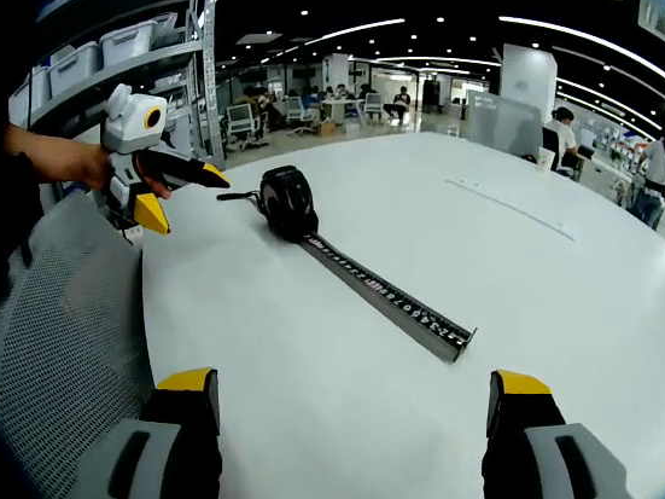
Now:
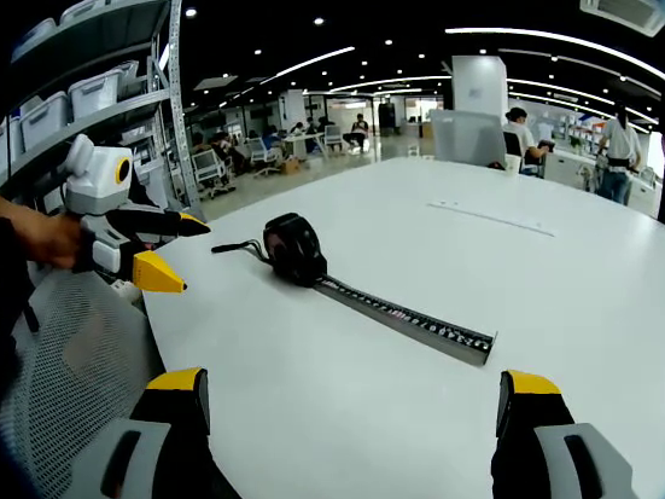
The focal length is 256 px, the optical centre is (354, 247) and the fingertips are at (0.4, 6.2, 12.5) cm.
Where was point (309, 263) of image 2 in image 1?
[299, 219]
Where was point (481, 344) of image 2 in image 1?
[456, 338]
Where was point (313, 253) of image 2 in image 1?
[304, 208]
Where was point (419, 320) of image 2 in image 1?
[395, 296]
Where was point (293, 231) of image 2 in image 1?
[287, 183]
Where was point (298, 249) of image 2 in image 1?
[288, 202]
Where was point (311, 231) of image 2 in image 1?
[305, 185]
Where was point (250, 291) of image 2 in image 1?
[239, 240]
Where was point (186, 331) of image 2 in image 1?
[170, 270]
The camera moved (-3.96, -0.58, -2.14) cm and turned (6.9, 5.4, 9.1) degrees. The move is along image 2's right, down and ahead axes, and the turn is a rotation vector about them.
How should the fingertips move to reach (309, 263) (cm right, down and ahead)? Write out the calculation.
Same point in image 1: (299, 219)
Lens distortion: small
With the camera's turn undone = (299, 219) rotated by (-6.9, -5.4, -9.1) degrees = (272, 261)
Disparity in x = 272 - 309 = -37 px
Pixels from centre = 272 - 354 = -82 px
Depth = (focal length × move right - pixels from centre × move ahead) / disparity = (256 × (-3.96) - (-82) × (-2.14)) / (-37) = (-1013.76 - 175.48) / (-37) = -1189.24 / (-37) = 32.1 cm
Right of the camera = (x - centre x) × depth / focal length = (309 - 354) × 32.1 / 256 = -5.6 cm
Down from the camera = (y - centre y) × depth / focal length = (263 - 247) × 32.1 / 256 = 2.0 cm
From the fingertips = (right, down, depth) - fingertips = (-5.6, 2.0, 32.1) - (0.4, 6.2, 12.5) = (-6.0, -4.2, 19.6) cm
If I closed now, would that point be between the fingertips? no
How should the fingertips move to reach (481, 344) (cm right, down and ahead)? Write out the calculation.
Same point in image 1: (456, 338)
Lens distortion: too large to triangulate
Depth ≈ 19.7 cm
Right of the camera ≈ 11.3 cm
Down from the camera ≈ 8.6 cm
From the fingertips = (right, down, depth) - fingertips = (11.3, 8.6, 19.7) - (0.4, 6.2, 12.5) = (10.9, 2.4, 7.2) cm
If I closed now, would that point be between the fingertips? no
